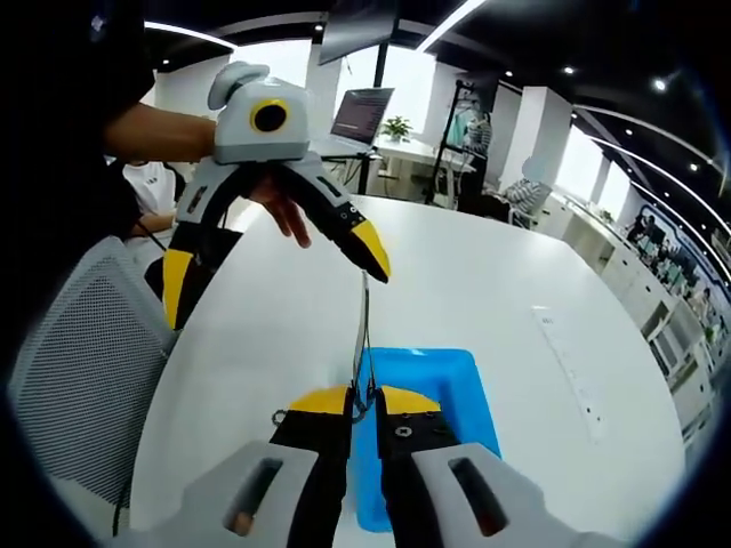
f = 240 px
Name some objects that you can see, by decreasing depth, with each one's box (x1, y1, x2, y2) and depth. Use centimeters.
- green potted plant: [381, 116, 412, 142]; 260.0 cm
- laptop: [311, 88, 394, 158]; 75.6 cm
- blue plastic tray: [352, 348, 500, 532]; 24.6 cm

